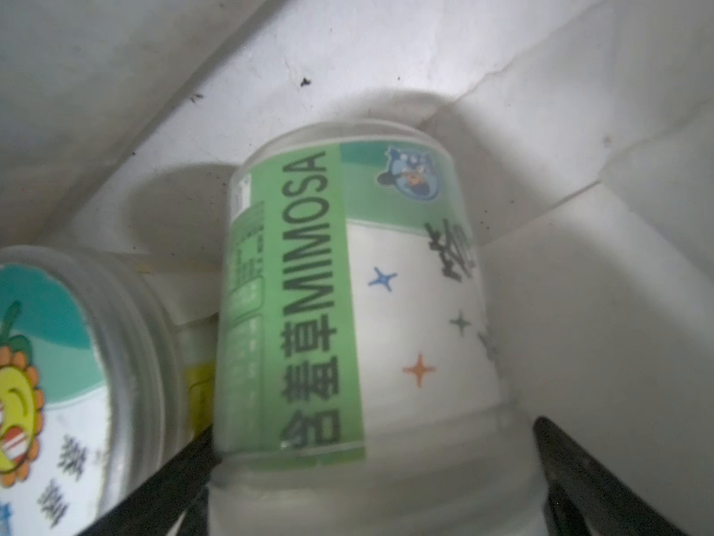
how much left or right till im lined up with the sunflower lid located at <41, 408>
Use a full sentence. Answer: To line the gripper up with the sunflower lid located at <41, 408>, it needs to move 8.7 cm left.
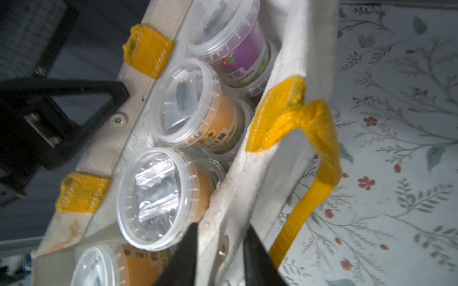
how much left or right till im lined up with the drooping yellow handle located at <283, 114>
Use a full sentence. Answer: To line the gripper up with the drooping yellow handle located at <283, 114>, it needs to move 2.6 cm right.
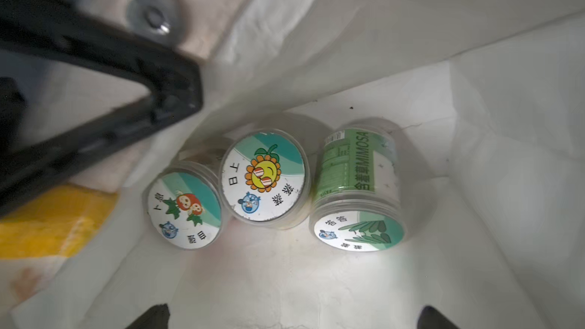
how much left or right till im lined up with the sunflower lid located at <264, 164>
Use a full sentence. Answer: To line the gripper up with the sunflower lid located at <264, 164>, it needs to move 2.7 cm left.
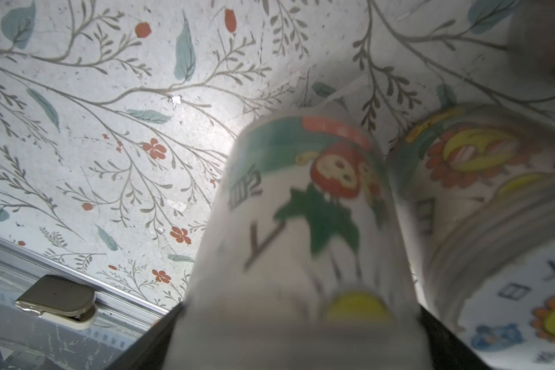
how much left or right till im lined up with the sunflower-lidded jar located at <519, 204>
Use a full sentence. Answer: To line the gripper up with the sunflower-lidded jar located at <519, 204>, it needs to move 6.5 cm right.
